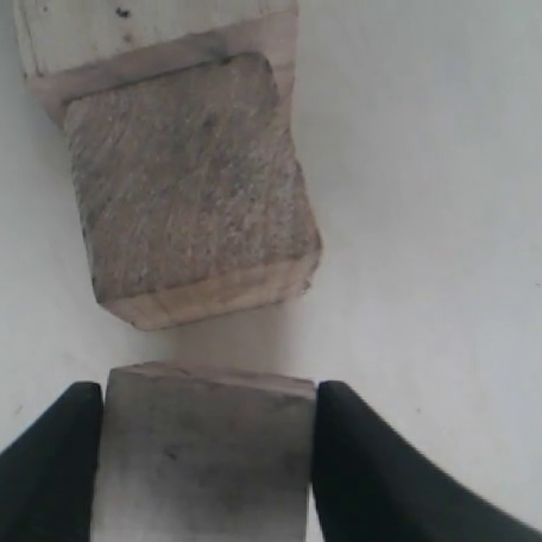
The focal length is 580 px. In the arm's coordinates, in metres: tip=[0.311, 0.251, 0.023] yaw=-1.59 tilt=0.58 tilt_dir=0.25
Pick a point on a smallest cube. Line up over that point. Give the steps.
Smallest cube: at (205, 481)
Going straight down, the gripper lands at: (202, 417)
Gap right in the picture ≈ 0.002 m
Gap up in the picture ≈ -0.010 m
Picture right, in the arm's axes = (cos(yaw), sin(yaw)) = (cos(-1.59), sin(-1.59)) = (-0.019, -1.000)
Picture up, in the arm's axes = (-sin(yaw), cos(yaw)) = (1.000, -0.019)
Move = gap right · picture right + gap up · picture up = 0.002 · (-0.019, -1.000) + (-0.010) · (1.000, -0.019) = (-0.010, -0.002) m
New position = tip + move = (0.311, 0.251) + (-0.010, -0.002) = (0.301, 0.249) m
Length of the move = √((-0.010)² + (-0.002)²) = 0.010 m
Lined up before the move (within 0.02 m)? 0.010 < 0.02, so yes
